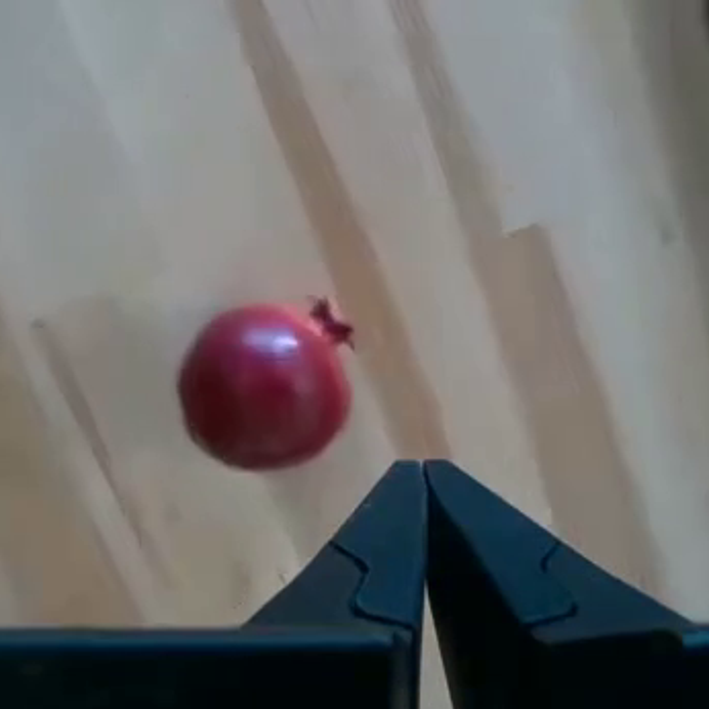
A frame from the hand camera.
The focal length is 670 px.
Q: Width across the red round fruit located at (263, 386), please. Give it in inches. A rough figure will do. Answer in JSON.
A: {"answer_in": 2}
